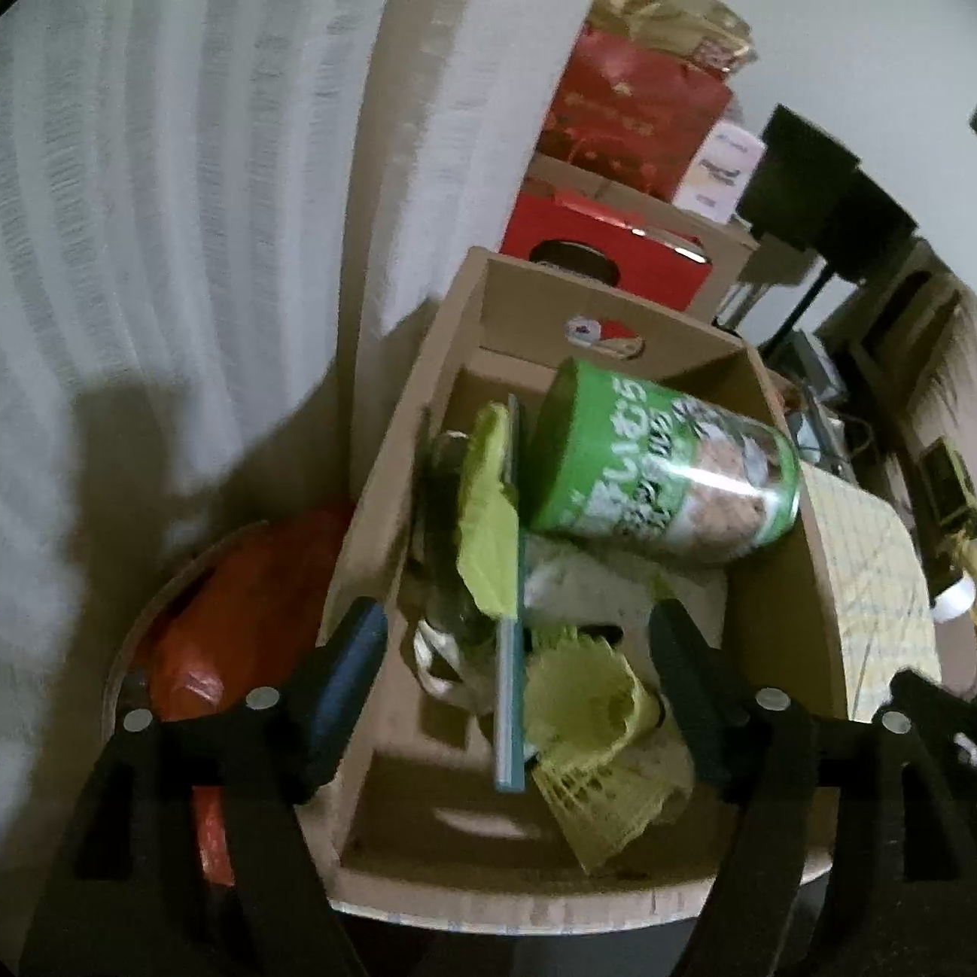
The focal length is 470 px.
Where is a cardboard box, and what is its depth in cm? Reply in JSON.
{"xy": [413, 837], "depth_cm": 17.1}
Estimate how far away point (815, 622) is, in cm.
19.9
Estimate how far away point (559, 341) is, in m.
0.351
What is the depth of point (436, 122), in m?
0.169
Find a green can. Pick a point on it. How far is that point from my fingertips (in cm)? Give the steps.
Where the fingertips would meet: pixel (515, 607), depth ≈ 13.1 cm
Green can: pixel (652, 467), depth ≈ 21.8 cm
Ahead = object depth - fingertip depth = 21.8 - 13.1 = 8.7 cm
Right of the fingertips ≈ 6.5 cm
Down from the fingertips ≈ -4.4 cm
Distance = √(ahead² + right² + down²) = √(8.7² + 6.5² + (-4.4)²) = 11.7 cm
